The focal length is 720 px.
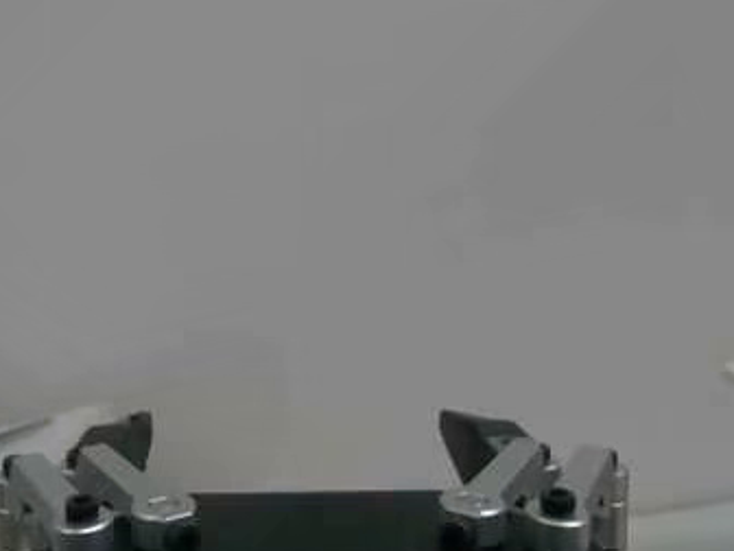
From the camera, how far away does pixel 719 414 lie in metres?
0.66

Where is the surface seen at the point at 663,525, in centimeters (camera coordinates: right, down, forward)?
(24.1, 20.7, 64.1)

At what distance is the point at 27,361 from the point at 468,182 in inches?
18.44

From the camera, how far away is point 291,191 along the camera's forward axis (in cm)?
66.1

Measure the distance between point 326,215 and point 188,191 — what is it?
133 millimetres

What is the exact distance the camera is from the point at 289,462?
2.259 ft

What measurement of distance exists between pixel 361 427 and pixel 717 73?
1.405 feet

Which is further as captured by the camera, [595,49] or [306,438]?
[306,438]

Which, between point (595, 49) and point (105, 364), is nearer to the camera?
point (595, 49)

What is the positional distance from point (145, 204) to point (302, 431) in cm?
26.4

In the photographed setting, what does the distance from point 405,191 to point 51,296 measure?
1.193 feet

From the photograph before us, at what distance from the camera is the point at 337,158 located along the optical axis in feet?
2.15

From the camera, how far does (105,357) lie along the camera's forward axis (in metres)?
0.69

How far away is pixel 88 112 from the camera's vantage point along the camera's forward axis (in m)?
0.66

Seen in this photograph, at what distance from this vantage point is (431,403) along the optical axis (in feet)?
2.21

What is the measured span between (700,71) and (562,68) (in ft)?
0.36

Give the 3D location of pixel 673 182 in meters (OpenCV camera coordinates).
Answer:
(0.254, -0.079, 0.644)

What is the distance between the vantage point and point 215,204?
666 millimetres

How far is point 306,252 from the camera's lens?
0.67m

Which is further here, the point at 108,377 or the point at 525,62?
the point at 108,377

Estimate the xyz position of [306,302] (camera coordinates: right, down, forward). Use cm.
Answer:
(-5.8, 2.5, 67.1)
